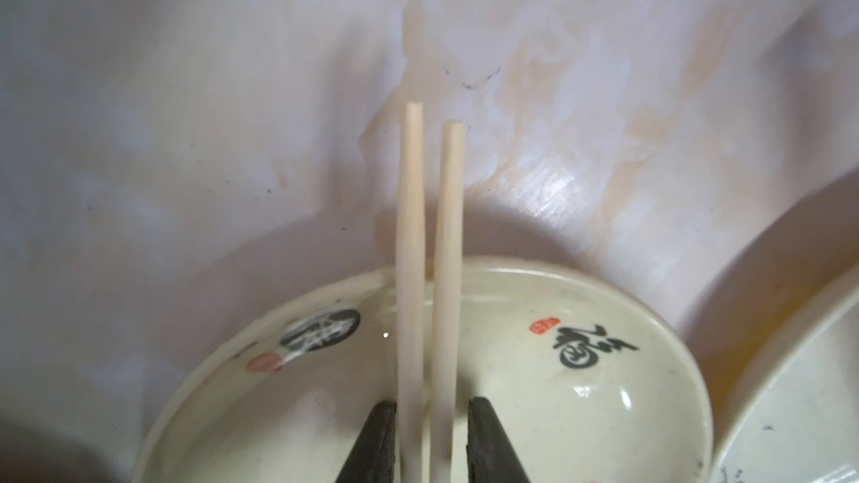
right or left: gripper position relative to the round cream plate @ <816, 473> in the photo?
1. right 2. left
2
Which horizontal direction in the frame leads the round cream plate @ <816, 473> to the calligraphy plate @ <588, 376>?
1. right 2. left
2
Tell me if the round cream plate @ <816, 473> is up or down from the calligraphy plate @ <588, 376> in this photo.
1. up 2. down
2
